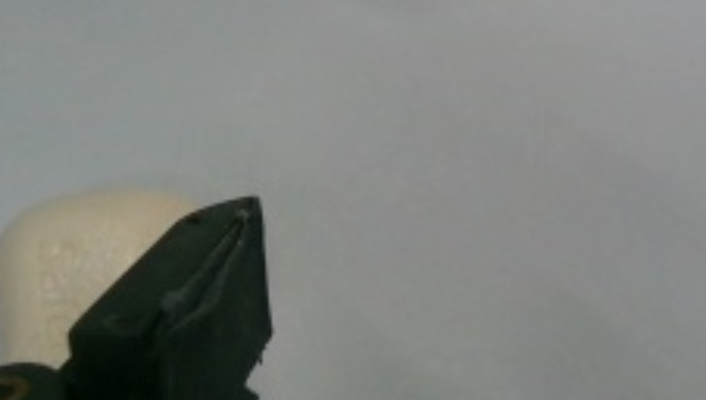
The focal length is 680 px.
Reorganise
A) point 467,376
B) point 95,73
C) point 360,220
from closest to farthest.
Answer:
1. point 467,376
2. point 360,220
3. point 95,73

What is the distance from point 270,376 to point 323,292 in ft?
0.086

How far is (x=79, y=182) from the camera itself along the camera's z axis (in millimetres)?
208

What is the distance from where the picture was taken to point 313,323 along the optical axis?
0.187m

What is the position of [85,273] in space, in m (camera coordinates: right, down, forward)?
(-0.063, 0.018, 0.173)

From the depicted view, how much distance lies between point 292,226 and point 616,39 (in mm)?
128

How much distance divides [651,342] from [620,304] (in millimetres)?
13

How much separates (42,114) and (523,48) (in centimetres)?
15.3

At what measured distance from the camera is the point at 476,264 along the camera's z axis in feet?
0.632

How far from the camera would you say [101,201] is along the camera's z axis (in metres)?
0.185

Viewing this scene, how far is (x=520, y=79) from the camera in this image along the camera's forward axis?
0.219m

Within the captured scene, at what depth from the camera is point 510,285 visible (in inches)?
7.44

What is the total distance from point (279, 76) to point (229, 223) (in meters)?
0.138

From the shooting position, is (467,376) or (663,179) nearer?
(467,376)

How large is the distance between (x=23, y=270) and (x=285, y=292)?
6.4 cm

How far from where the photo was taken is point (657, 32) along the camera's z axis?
0.744 feet

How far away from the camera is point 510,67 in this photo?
0.222 m

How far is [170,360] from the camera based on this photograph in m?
0.069

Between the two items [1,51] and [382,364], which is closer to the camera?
[382,364]

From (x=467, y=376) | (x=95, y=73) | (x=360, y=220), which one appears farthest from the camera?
(x=95, y=73)

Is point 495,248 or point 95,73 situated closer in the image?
point 495,248

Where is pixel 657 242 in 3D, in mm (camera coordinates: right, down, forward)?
(91, 13, 193)

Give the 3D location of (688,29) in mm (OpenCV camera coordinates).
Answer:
(119, -60, 227)
